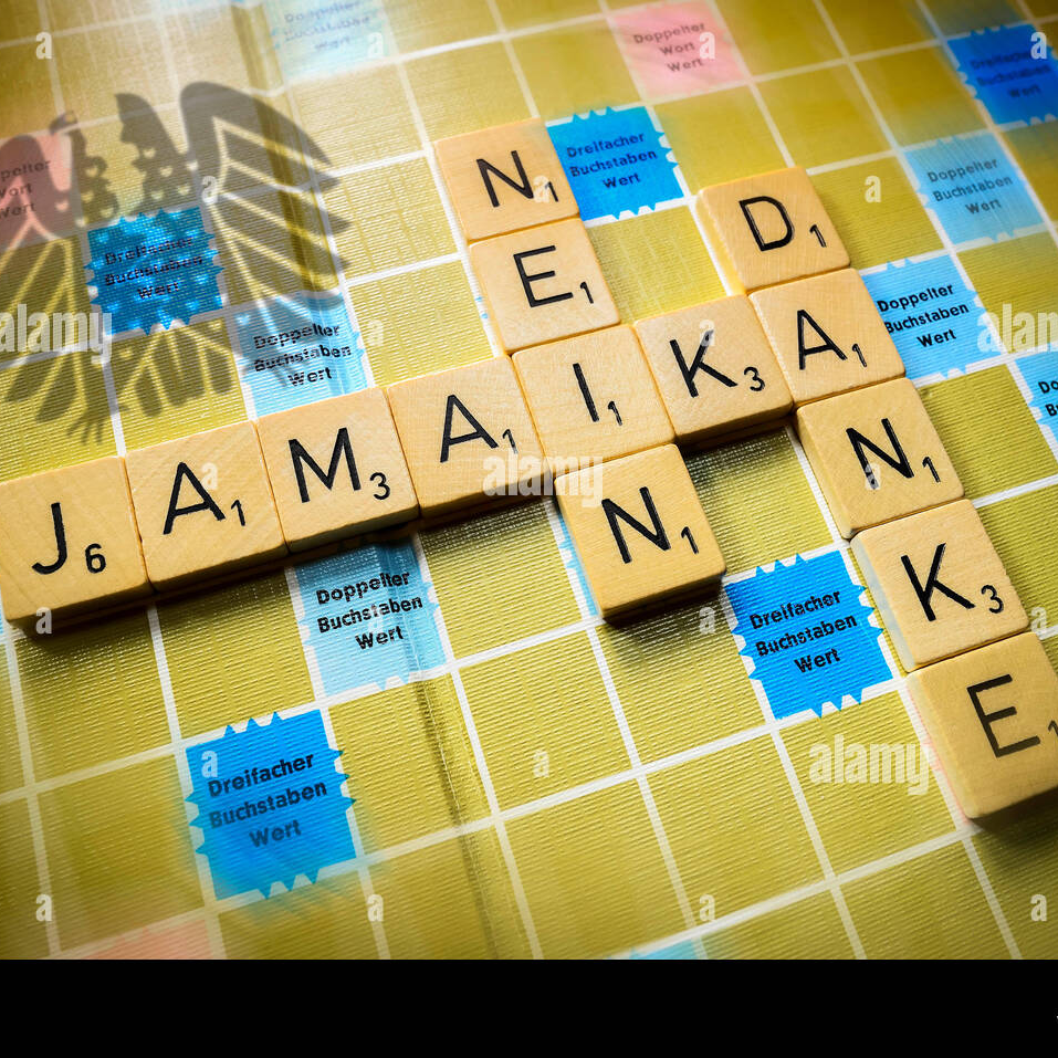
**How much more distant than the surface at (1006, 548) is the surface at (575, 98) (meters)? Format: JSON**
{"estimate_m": 0.021}

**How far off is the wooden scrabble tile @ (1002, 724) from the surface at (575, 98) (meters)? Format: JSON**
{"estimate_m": 0.102}

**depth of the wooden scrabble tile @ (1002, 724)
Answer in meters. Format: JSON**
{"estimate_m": 0.127}

